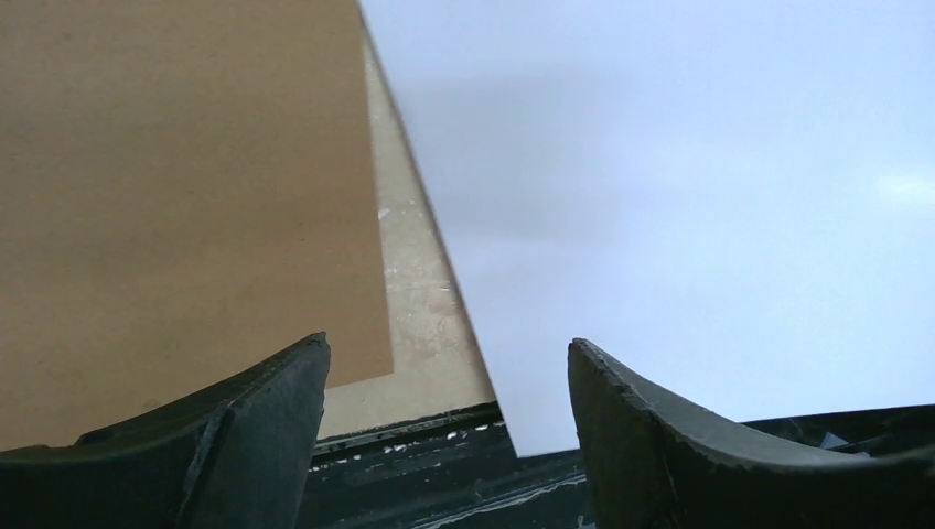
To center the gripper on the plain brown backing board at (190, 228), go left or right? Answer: Left
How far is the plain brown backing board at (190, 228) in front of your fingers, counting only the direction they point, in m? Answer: 0.066 m
